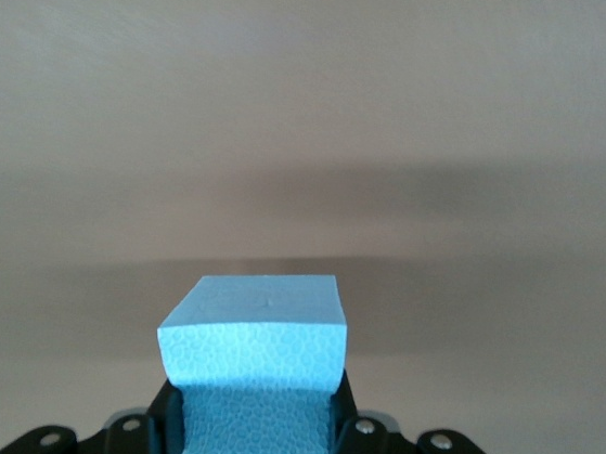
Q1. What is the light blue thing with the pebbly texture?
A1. A block that looks like foam

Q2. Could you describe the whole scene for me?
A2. A light blue, foam-like block sits at the bottom of the view, with black gripper parts and metal screws on either side. Behind it is a plain, greyish-beige surface with soft, blurry shadows across it. Nothing else is clearly visible.

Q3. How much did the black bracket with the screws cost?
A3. Can't tell from the photo

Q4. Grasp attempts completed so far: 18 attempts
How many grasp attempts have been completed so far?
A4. So far, 18 attempts have been completed.

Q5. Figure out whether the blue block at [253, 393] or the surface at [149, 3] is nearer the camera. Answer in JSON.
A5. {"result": "blue block at [253, 393]"}

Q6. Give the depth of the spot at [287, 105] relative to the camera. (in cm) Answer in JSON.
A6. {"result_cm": 22.1}

